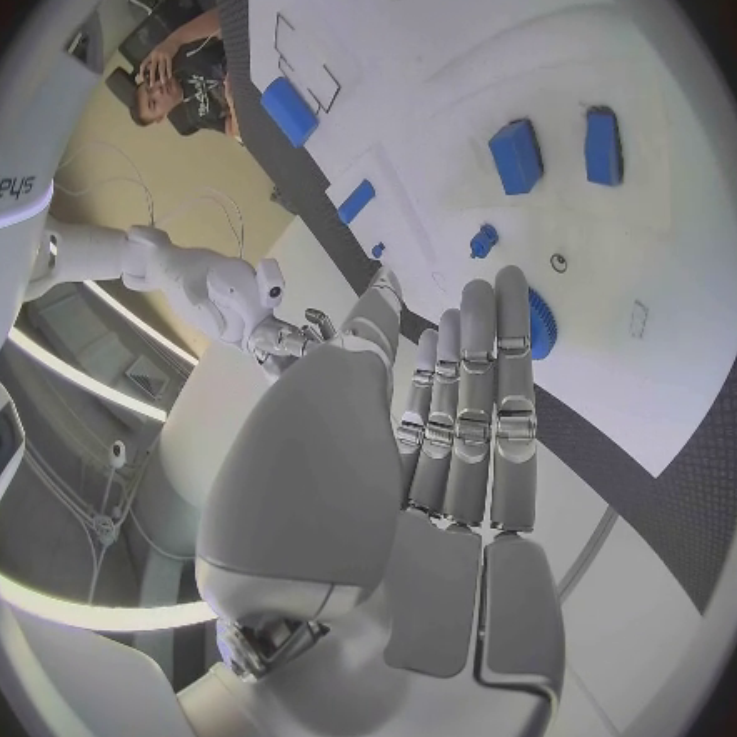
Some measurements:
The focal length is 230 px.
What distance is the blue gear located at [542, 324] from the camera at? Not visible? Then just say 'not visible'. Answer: 5.1 in
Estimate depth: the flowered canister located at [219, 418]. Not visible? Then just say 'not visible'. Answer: not visible
